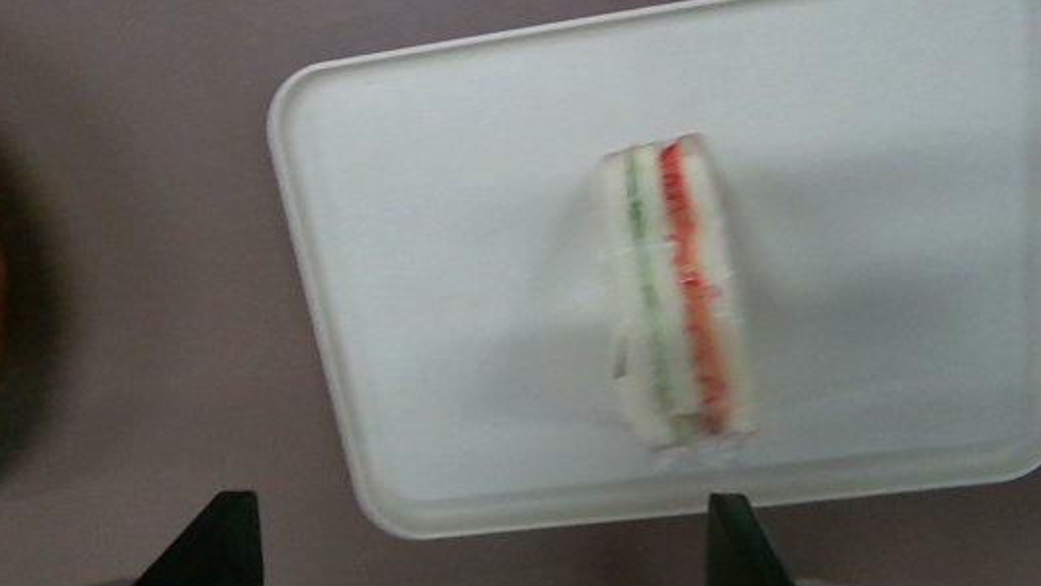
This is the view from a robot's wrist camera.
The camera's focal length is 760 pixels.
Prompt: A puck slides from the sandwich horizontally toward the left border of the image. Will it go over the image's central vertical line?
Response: yes

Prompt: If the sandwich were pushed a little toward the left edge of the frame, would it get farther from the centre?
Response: no

